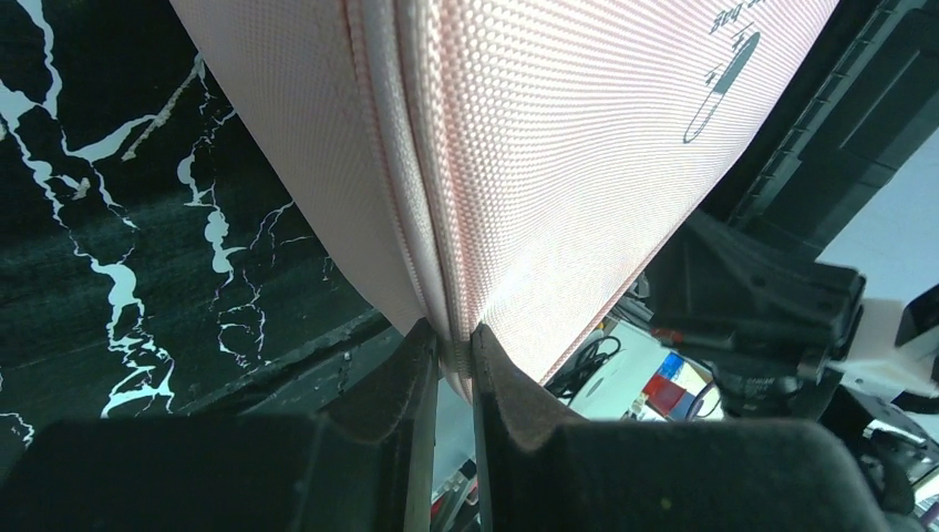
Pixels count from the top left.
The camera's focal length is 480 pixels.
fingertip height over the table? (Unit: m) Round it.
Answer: 0.09
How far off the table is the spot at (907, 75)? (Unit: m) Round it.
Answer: 0.16
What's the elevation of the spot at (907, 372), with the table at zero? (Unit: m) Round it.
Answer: 0.23
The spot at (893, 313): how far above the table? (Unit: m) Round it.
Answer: 0.22
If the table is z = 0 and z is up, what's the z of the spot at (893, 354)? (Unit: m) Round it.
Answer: 0.23
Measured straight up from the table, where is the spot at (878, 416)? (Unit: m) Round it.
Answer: 0.27
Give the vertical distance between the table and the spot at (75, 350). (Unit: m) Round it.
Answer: 0.00
